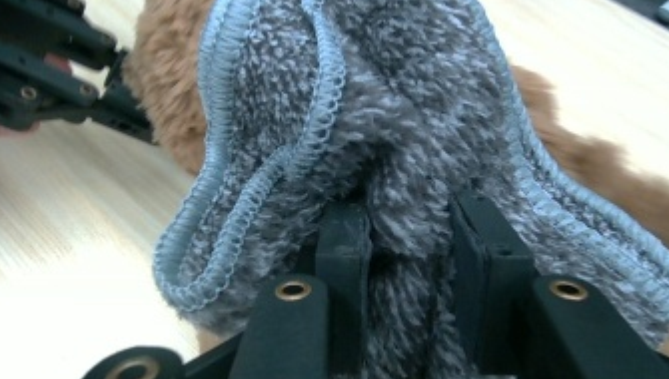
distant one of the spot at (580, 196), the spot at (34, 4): spot at (34, 4)
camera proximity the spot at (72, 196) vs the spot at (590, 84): spot at (72, 196)
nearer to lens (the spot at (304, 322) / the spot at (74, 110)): spot at (304, 322)
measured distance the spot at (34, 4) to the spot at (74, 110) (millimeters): 51
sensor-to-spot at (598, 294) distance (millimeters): 66
